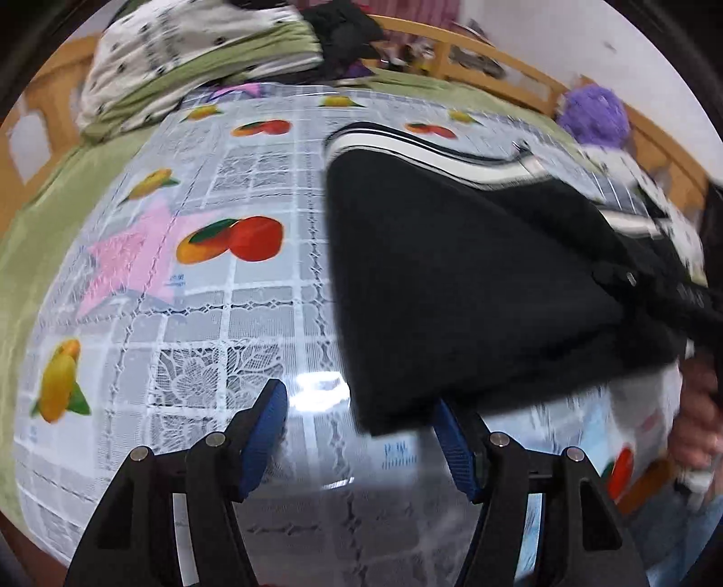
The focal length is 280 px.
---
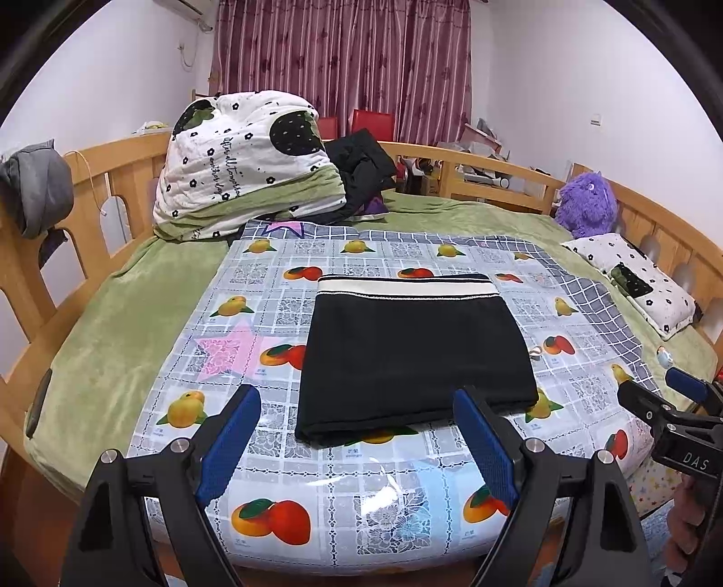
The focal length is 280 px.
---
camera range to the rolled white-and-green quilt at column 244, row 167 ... 68 cm
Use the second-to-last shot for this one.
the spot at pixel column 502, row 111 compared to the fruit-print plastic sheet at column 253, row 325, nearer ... The fruit-print plastic sheet at column 253, row 325
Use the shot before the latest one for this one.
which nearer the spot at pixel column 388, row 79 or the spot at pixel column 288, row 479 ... The spot at pixel column 288, row 479
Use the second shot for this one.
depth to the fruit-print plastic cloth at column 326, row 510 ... 23 cm
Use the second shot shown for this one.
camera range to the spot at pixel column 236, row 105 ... 68 cm
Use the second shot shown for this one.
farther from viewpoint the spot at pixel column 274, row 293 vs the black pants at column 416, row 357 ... The spot at pixel column 274, row 293
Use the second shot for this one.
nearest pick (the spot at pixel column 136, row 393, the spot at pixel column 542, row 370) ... The spot at pixel column 136, row 393
